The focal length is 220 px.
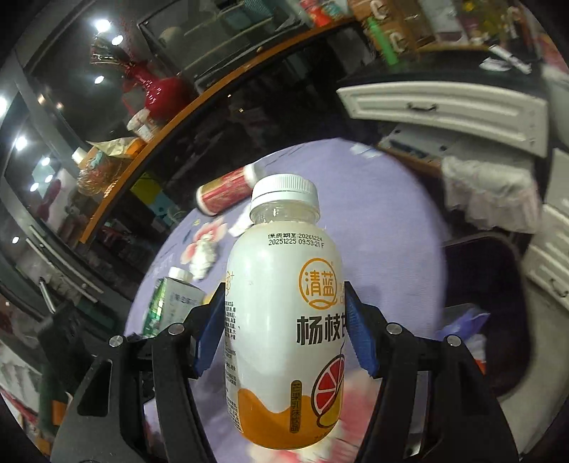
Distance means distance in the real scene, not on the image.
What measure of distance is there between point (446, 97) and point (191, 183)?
1.636 meters

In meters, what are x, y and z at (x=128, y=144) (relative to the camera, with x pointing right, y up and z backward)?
(-0.570, 0.313, -0.601)

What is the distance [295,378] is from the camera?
73 mm

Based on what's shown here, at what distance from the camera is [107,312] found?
49.31 inches

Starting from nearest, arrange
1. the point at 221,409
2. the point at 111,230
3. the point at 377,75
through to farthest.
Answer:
the point at 221,409
the point at 377,75
the point at 111,230

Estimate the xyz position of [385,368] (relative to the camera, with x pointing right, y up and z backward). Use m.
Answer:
(0.036, -0.049, -0.061)

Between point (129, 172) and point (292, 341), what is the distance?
2.558 ft

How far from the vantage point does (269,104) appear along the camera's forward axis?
59.49 inches

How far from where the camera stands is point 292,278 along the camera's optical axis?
0.088 meters

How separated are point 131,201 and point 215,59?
89.0 centimetres

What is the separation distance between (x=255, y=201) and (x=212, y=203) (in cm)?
42.5

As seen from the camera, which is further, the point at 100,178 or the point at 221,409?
the point at 100,178

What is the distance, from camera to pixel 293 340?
0.079 m

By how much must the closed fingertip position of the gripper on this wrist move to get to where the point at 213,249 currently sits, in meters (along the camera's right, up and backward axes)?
(-0.152, -0.004, -0.319)

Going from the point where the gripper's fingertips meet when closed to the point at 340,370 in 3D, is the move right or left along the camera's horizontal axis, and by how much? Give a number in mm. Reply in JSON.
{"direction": "right", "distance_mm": 24}

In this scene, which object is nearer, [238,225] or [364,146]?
[364,146]

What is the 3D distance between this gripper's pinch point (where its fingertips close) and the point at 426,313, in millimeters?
136

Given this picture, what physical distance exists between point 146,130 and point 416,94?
0.876m

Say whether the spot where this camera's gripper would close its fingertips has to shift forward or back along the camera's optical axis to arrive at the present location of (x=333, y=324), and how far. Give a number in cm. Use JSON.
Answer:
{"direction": "back", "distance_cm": 4.1}

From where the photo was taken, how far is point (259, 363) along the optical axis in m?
0.077

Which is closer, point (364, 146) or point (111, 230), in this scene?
point (364, 146)

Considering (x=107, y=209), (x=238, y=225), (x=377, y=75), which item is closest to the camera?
(x=238, y=225)

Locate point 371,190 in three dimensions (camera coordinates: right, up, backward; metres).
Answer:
(0.125, 0.057, -0.295)

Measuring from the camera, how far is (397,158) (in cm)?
82.3

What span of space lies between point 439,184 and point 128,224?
57.13 inches

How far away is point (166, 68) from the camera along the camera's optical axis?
0.794 metres

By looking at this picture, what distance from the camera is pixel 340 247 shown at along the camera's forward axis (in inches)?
10.51
